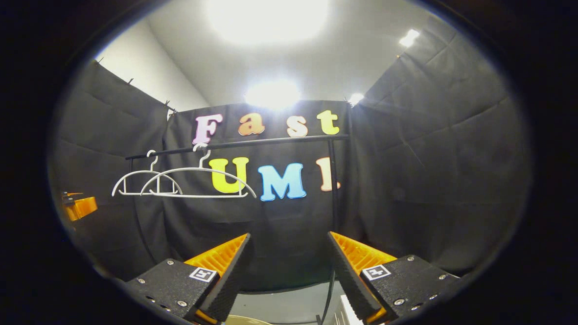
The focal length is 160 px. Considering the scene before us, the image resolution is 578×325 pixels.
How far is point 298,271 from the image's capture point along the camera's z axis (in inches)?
36.89

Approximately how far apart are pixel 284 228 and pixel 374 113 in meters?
1.14

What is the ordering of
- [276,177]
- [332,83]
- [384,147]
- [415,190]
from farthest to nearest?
1. [332,83]
2. [276,177]
3. [384,147]
4. [415,190]

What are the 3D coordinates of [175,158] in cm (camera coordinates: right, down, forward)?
(-100.9, -4.4, 112.5)

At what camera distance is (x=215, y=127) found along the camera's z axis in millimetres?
1264

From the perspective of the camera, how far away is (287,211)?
1076mm

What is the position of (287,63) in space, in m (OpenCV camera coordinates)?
(-0.026, -1.934, 2.204)

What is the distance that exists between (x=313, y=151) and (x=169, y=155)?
50.77 inches

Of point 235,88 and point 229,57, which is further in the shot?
point 235,88

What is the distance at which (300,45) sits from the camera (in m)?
1.77

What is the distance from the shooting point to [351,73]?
240.8 centimetres

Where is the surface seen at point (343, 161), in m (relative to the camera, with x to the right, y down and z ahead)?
(0.439, -0.011, 1.211)

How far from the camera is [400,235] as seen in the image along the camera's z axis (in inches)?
22.94

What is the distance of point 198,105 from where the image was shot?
112.56 inches

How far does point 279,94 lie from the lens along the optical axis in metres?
3.12

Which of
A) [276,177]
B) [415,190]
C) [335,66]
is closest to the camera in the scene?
[415,190]

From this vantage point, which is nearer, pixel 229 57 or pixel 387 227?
pixel 387 227

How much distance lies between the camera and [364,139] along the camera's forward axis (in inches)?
42.88

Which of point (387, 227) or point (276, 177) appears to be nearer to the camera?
point (387, 227)

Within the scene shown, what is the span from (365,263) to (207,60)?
3056 mm

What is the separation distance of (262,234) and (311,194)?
498mm

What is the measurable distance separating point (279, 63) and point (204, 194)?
252.3 cm

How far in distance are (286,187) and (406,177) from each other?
2.668 feet
